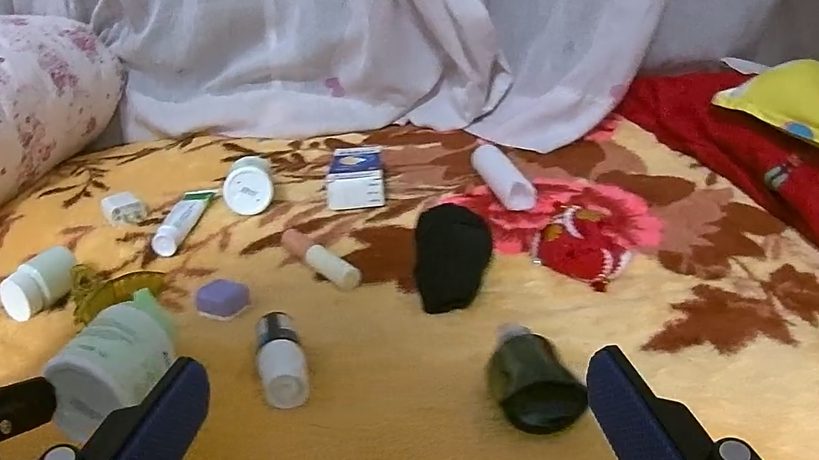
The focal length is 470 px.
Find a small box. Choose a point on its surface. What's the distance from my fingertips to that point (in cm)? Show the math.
Where the fingertips would meet: at (401, 356), depth ≈ 12.9 cm
Small box: at (353, 175), depth ≈ 42.3 cm
Ahead = object depth - fingertip depth = 42.3 - 12.9 = 29.4 cm
Right of the fingertips ≈ -4.1 cm
Down from the fingertips ≈ -8.3 cm
Total distance = sqrt(ahead^2 + right^2 + down^2) = sqrt(29.4^2 + (-4.1)^2 + (-8.3)^2) = 30.8 cm
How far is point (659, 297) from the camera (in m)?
0.268
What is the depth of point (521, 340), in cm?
19.3
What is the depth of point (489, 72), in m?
0.620
